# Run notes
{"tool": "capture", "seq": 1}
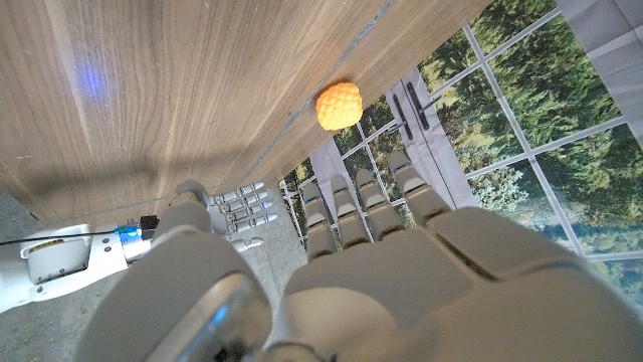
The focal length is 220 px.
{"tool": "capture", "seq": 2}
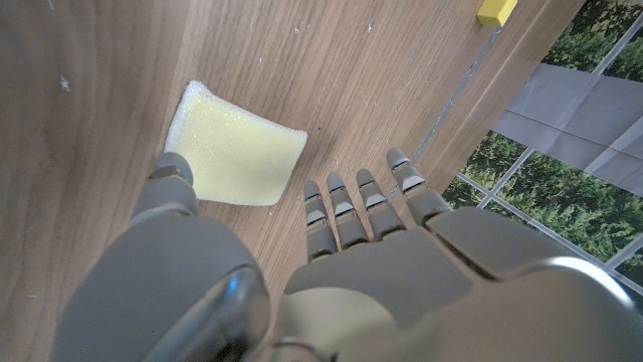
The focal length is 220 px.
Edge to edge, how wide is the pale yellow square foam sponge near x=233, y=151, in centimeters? Around 10.8cm across.
